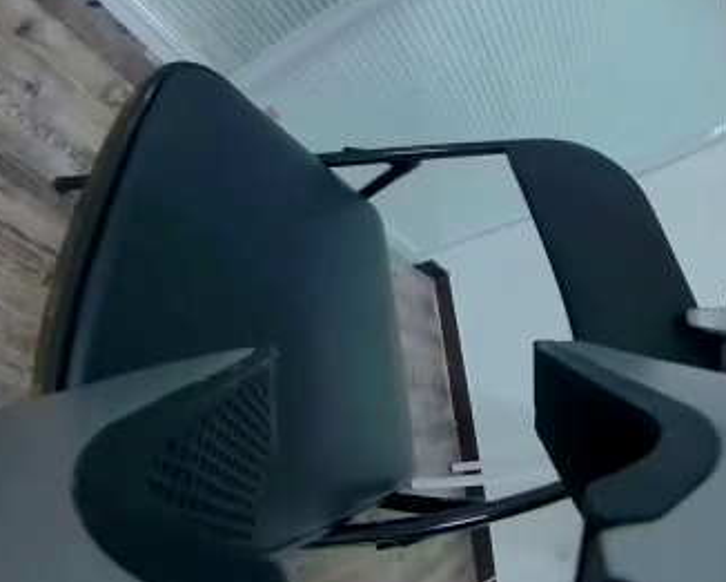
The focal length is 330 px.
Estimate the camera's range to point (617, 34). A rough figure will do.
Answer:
I'd estimate 53 centimeters.
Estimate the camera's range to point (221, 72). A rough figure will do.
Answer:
I'd estimate 69 centimeters.
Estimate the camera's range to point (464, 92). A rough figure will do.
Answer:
I'd estimate 74 centimeters.
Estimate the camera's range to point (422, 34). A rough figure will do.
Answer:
I'd estimate 59 centimeters.
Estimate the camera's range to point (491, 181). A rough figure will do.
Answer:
I'd estimate 108 centimeters.
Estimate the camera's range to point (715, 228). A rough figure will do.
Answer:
I'd estimate 89 centimeters.
